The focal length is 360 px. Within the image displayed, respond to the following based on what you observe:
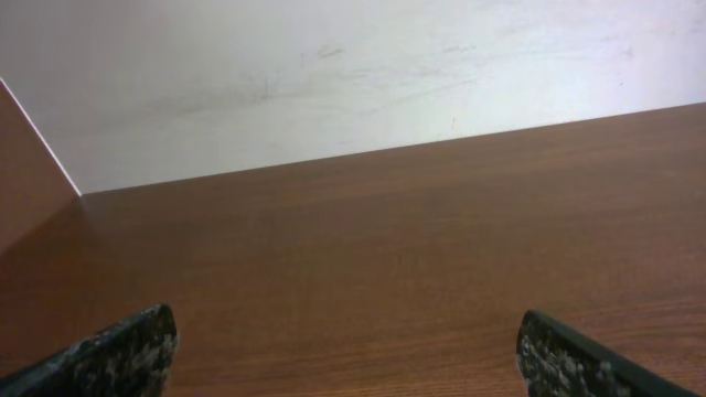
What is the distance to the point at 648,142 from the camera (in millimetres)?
496

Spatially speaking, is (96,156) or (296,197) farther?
(96,156)

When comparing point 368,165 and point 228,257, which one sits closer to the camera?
point 228,257

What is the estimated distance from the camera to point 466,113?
0.594 metres

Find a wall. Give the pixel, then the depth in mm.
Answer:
(330, 77), 568 mm

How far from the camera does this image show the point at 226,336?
0.321 metres

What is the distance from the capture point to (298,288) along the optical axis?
14.23 inches

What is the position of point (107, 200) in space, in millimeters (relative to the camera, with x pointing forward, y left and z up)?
(637, 441, -2)

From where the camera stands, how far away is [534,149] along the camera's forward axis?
535 mm

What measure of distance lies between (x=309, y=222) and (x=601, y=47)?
514mm

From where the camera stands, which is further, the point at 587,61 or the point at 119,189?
the point at 119,189

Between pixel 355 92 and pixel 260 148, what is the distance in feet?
0.634

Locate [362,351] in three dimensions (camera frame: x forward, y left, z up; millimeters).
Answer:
(286, -7, -122)

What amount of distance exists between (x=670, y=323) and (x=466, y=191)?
245 millimetres

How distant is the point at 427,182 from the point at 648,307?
28.1 cm

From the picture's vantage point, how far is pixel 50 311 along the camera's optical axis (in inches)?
15.50

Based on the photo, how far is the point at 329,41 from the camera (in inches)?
21.35

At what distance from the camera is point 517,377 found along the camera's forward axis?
0.811 feet
